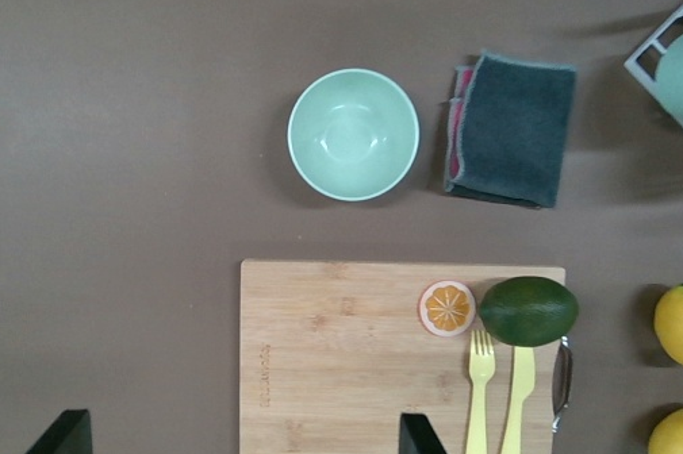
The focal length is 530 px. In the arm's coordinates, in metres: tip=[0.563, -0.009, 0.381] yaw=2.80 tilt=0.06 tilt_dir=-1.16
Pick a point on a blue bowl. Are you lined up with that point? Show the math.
Blue bowl: pixel (352, 126)
Going straight down, the gripper lands at: (285, 267)
Error right in the picture: about 0.068 m
Error up in the picture: about 0.141 m
Picture right, in the arm's axes = (cos(yaw), sin(yaw)) = (cos(2.80), sin(2.80)) = (-0.942, 0.335)
Picture up, in the arm's axes = (-sin(yaw), cos(yaw)) = (-0.335, -0.942)
Move = error right * picture right + error up * picture up = 0.068 * (-0.942, 0.335) + 0.141 * (-0.335, -0.942) = (-0.111, -0.110) m
Target = tip + move = (0.563, -0.009) + (-0.111, -0.110) = (0.452, -0.119) m
Length of the move = sqrt((-0.111)^2 + (-0.110)^2) = 0.156 m
Lined up (within 0.02 m)? 0.156 >= 0.02, so no
